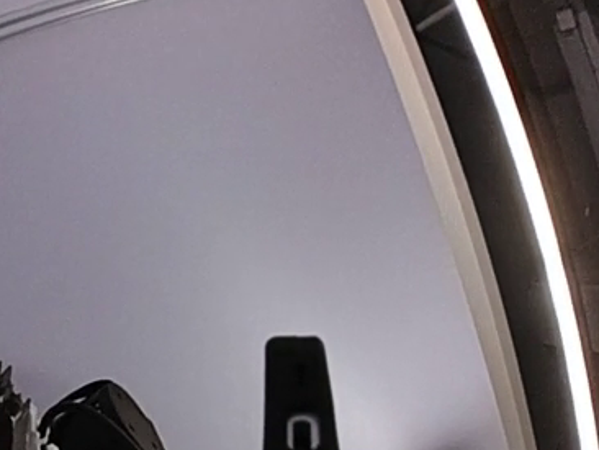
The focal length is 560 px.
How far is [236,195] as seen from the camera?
81.5 centimetres

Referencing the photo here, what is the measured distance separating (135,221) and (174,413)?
27.9 cm

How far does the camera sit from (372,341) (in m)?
0.881

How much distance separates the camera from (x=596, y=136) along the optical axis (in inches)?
87.18

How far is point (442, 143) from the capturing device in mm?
2665

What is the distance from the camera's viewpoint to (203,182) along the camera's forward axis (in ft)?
2.620

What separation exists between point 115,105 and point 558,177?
2.471 meters

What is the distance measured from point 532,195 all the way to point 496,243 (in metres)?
0.755

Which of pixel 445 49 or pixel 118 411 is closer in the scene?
pixel 118 411

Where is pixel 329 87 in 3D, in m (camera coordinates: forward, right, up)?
(0.884, 0.049, 0.222)

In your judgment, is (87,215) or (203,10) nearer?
(87,215)

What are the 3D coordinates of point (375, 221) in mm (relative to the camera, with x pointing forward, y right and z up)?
(897, 123, 6)

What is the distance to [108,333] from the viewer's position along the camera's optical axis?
28.77 inches

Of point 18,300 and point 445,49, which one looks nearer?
point 18,300

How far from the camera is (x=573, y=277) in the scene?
2089 mm

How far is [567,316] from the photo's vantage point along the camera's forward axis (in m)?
2.086

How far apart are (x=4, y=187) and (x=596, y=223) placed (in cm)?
263.5

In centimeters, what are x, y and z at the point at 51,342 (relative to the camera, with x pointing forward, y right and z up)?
(69.9, -33.9, -15.7)

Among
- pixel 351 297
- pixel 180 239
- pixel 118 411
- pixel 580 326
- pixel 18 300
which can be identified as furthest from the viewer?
pixel 580 326

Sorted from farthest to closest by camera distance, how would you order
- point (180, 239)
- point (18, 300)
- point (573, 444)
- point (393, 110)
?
point (573, 444) > point (393, 110) > point (180, 239) > point (18, 300)

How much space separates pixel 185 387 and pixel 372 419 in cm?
31.5

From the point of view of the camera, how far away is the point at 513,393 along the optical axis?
2.751m

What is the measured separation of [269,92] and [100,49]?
0.263 meters
